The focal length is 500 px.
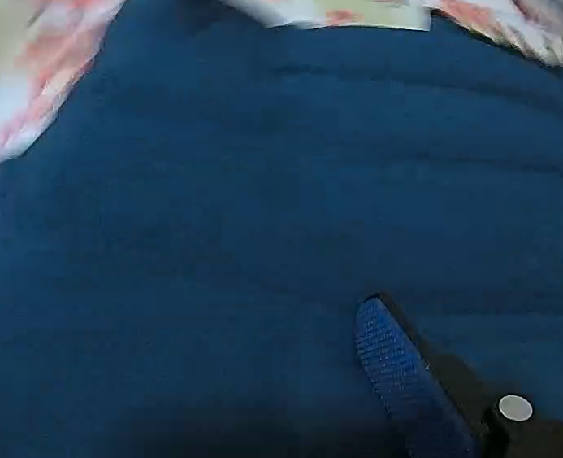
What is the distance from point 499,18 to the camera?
36.5 cm

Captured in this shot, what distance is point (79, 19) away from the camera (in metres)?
0.237

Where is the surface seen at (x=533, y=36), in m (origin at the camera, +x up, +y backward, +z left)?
(0.147, -0.363, -0.222)

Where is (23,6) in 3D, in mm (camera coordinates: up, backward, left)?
(119, -222, 134)

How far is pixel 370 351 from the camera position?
0.111 m

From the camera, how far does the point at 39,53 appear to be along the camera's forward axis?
212 mm

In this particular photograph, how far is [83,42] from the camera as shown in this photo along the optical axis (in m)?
0.227

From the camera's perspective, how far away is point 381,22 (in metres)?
0.304

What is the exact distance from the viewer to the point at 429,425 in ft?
0.280

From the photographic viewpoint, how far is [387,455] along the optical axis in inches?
3.95

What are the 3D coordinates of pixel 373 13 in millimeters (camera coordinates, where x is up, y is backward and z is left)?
(139, -311, -68)

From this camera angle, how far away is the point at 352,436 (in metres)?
0.102
